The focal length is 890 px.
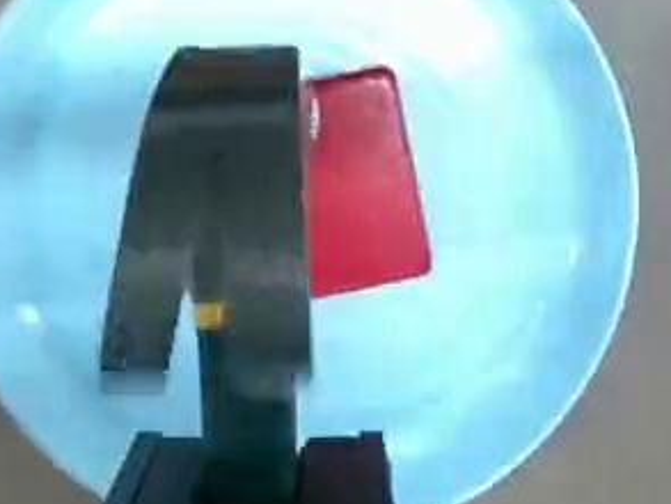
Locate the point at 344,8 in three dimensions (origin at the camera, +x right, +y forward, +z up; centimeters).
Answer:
(0.3, 24.2, 6.8)

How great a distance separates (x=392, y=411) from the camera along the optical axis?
264 mm

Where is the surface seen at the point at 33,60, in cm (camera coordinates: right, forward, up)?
(-8.0, 23.1, 5.1)

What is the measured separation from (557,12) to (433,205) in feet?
0.21

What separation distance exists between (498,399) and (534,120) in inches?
3.17

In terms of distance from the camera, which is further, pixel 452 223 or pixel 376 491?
pixel 452 223

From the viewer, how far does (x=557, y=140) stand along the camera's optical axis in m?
0.25

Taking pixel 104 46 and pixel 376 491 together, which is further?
pixel 104 46

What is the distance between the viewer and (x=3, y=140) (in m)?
0.23

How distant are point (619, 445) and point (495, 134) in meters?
0.10

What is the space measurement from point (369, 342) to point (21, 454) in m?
0.11

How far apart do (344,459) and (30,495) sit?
169 mm

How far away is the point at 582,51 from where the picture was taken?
0.778ft

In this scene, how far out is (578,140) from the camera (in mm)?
247

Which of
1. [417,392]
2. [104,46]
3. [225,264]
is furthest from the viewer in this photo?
[417,392]

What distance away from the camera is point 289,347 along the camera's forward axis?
113 millimetres

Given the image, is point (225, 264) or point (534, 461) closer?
point (225, 264)

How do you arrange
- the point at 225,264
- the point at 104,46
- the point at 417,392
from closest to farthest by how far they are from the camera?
1. the point at 225,264
2. the point at 104,46
3. the point at 417,392

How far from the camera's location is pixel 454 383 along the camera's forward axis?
26.3 cm

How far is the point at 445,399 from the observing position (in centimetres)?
26.3

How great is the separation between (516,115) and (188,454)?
0.506 ft

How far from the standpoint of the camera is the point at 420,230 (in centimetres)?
20.5

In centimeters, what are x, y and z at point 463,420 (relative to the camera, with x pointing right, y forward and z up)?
(3.7, 26.0, -4.8)
